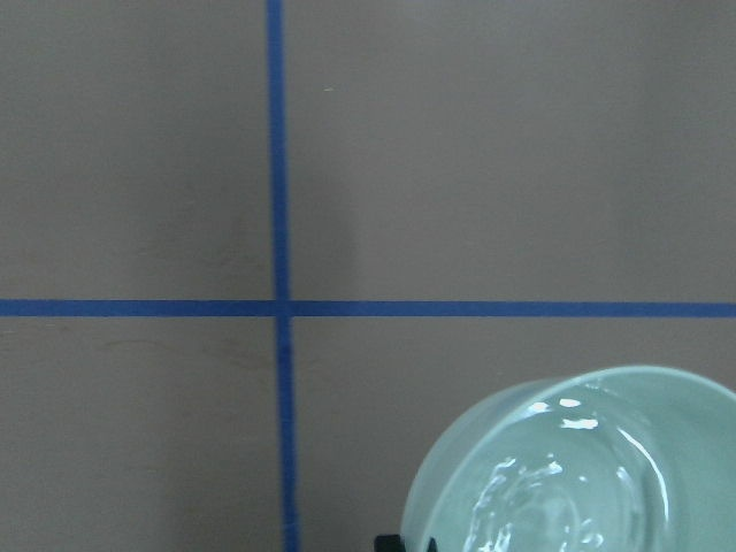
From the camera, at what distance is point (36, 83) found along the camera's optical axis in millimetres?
313

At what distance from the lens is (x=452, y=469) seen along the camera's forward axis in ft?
0.577

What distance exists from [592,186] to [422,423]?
7.42 inches

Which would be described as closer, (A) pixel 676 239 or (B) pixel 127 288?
(B) pixel 127 288

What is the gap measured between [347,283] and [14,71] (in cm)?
23.3

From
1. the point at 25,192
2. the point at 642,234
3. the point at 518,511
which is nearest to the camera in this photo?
the point at 518,511

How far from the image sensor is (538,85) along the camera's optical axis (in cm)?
34.0

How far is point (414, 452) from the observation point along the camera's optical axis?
0.342 meters

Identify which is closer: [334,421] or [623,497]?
[623,497]

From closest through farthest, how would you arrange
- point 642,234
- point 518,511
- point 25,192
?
point 518,511, point 25,192, point 642,234

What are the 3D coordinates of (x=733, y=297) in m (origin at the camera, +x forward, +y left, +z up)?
(0.357, -0.245, -0.013)

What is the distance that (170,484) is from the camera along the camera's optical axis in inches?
12.93

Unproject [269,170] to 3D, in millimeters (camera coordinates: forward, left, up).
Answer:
(327, 60, 66)

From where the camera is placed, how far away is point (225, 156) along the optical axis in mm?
324

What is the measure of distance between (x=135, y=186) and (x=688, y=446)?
309 millimetres

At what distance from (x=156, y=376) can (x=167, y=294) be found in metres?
0.050

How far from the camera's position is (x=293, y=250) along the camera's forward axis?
0.330 metres

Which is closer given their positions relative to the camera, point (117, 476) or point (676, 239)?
point (117, 476)

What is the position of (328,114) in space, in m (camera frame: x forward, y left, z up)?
(0.329, 0.024, 0.101)

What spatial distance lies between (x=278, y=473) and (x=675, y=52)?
0.373m

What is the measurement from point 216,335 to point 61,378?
0.312 feet

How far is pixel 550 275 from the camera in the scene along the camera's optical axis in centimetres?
34.6

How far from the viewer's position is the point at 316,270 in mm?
332
